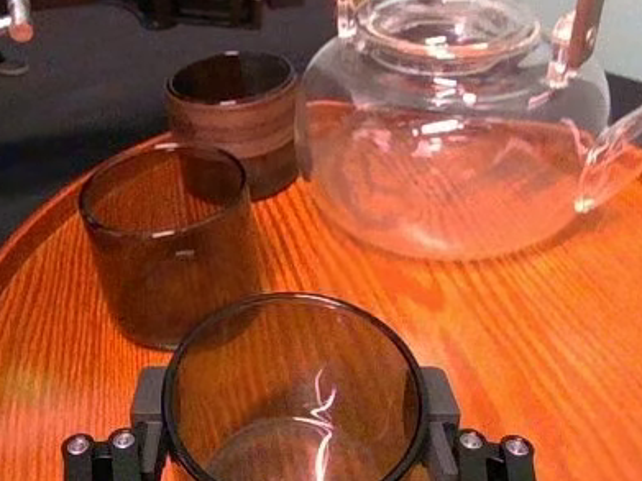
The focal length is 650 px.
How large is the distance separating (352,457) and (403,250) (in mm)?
122

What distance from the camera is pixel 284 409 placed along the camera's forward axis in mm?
202

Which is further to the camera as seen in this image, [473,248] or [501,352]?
[473,248]

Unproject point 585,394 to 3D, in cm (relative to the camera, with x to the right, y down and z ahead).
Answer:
(9.3, 5.4, 24.1)

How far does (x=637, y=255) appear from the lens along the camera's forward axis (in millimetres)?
298

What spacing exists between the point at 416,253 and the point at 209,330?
5.42 inches

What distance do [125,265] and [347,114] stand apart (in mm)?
117

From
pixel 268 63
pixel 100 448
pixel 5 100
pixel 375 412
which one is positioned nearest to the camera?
pixel 100 448

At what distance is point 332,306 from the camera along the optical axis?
188 millimetres

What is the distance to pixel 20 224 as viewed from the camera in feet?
1.15

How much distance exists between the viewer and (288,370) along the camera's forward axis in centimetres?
19.7

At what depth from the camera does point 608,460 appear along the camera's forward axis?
0.22 metres

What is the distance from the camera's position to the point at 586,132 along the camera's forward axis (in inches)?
10.74

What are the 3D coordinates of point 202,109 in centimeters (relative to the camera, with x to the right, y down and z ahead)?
(-5.9, -6.5, 31.4)

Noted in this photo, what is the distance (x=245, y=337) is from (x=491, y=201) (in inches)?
5.44

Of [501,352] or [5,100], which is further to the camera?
[5,100]

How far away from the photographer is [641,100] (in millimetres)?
419

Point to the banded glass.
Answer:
(230, 115)
